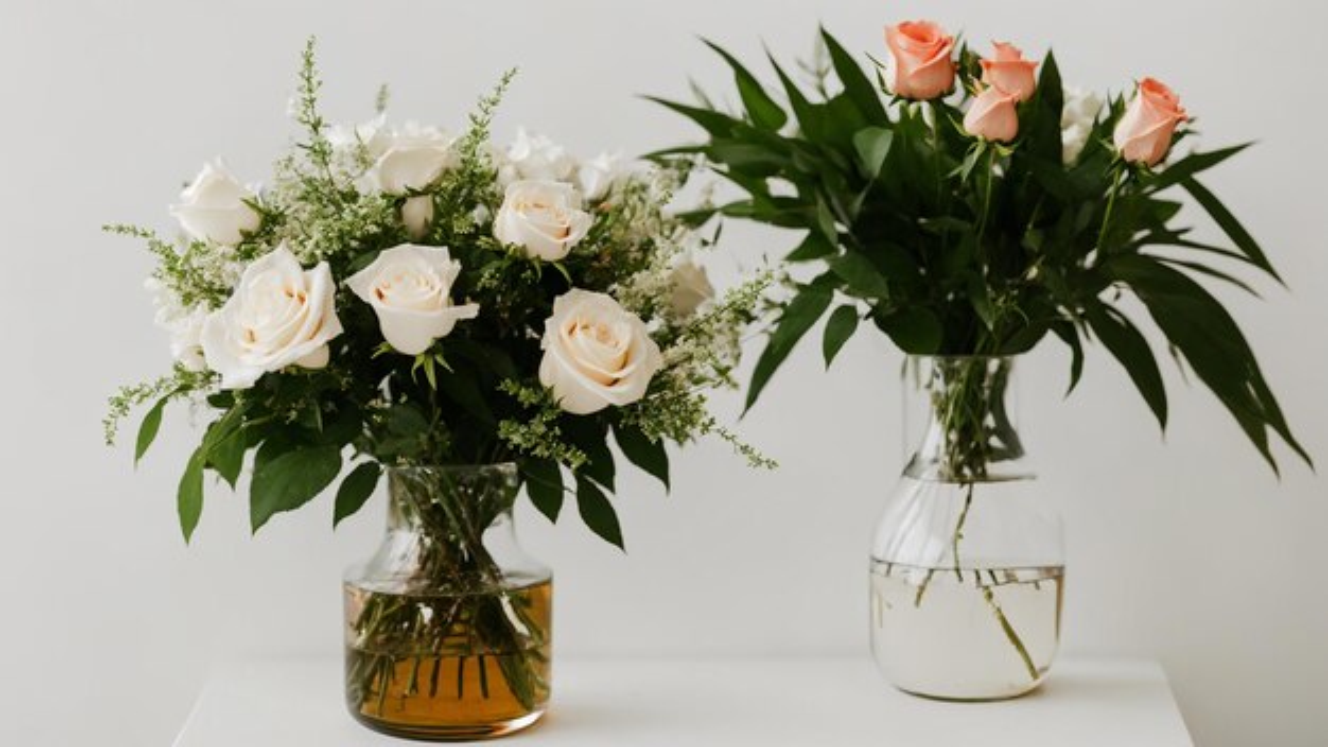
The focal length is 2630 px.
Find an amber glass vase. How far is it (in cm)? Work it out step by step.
Location: (448, 612)
Opposite edges: (442, 739), (457, 467)
Size in the image = √((457 − 442)² + (739 − 467)²) = 272 px
Physical size ≈ 18.0 cm
Distance from the camera = focal length × physical size / size in the image = 2630 × 18.0 / 272 = 174.0 cm
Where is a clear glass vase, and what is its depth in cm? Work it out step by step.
Location: (964, 544)
Opposite edges: (964, 357), (968, 697)
Size in the image = √((968 − 964)² + (697 − 357)²) = 340 px
Physical size ≈ 23.4 cm
Distance from the camera = focal length × physical size / size in the image = 2630 × 23.4 / 340 = 181.0 cm
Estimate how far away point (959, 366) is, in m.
1.805
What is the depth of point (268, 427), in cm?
170.3
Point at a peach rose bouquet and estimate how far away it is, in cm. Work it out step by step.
Location: (989, 213)
Opposite edges: (665, 105), (1276, 276)
Size in the image = √((1276 − 665)² + (276 − 105)²) = 634 px
Physical size ≈ 42.9 cm
Distance from the camera = focal length × physical size / size in the image = 2630 × 42.9 / 634 = 178.0 cm
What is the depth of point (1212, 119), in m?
1.995
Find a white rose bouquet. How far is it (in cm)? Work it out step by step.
Location: (438, 319)
Opposite edges: (164, 319), (749, 319)
Size in the image = 749 − 164 = 585 px
Physical size ≈ 37.7 cm
Distance from the camera = focal length × physical size / size in the image = 2630 × 37.7 / 585 = 169.5 cm
